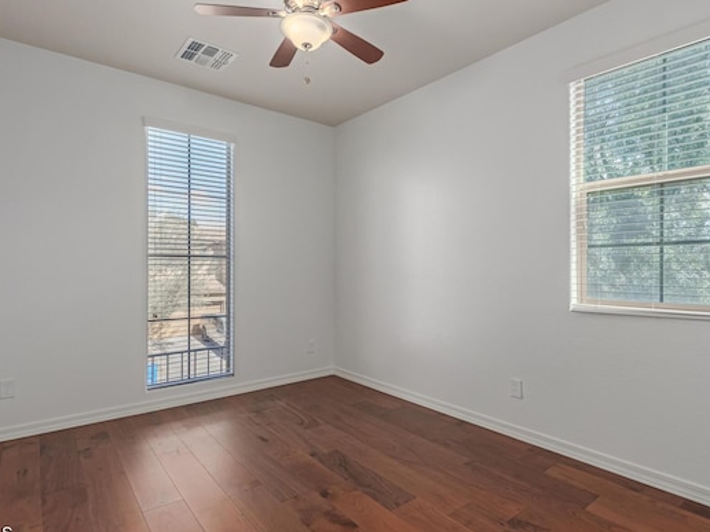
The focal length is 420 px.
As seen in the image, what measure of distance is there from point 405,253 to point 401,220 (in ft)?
1.00

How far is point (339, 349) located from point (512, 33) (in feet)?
10.6

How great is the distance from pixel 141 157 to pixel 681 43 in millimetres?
3597

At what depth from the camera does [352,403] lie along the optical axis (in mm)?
3617

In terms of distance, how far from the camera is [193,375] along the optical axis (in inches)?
146

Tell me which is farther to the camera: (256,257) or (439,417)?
(256,257)

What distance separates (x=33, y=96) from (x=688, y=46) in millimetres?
4026

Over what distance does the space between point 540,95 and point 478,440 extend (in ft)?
7.64

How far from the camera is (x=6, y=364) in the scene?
9.36 feet

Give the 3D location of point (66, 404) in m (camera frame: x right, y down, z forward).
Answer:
(-2.09, 1.01, 3.07)

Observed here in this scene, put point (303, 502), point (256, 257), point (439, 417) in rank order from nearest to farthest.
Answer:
point (303, 502), point (439, 417), point (256, 257)

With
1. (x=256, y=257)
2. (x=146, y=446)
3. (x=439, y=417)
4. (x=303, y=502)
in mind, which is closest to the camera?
(x=303, y=502)

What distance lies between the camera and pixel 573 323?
2607mm

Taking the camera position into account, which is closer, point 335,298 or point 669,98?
point 669,98

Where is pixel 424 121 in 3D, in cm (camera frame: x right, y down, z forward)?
(59, -122, 358)

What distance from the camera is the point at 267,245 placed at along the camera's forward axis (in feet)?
13.5

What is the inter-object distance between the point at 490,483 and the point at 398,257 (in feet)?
6.65

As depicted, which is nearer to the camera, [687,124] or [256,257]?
[687,124]

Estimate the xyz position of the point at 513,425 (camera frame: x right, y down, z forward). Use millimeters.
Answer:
(1094, 1099, 2912)

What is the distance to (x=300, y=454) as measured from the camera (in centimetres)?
264

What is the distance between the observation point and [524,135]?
9.35 feet

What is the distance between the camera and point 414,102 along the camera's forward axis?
3668mm

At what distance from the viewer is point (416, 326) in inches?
144
